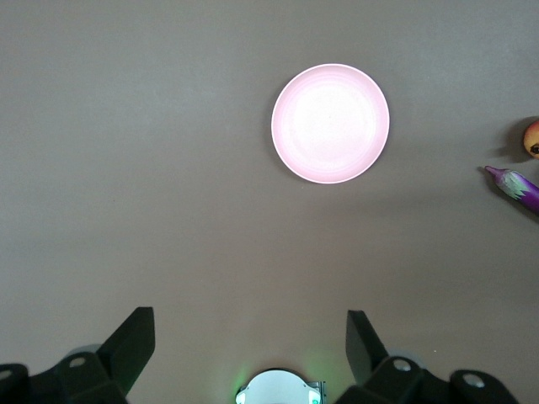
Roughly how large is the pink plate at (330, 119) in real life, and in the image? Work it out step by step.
True span ≈ 19.7 cm
Edge pixels: (330, 64), (330, 183)
Span in pixels = 183 − 64 = 119 px
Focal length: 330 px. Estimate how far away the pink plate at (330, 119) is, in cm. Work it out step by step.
Depth = focal length × true span / span in pixels = 330 × 19.7 / 119 = 54.6 cm
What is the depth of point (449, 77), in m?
0.547
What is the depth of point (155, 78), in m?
0.571
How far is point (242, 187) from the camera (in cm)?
61.4
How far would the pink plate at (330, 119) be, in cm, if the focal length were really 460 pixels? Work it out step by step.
Depth = focal length × true span / span in pixels = 460 × 19.7 / 119 = 76.2 cm
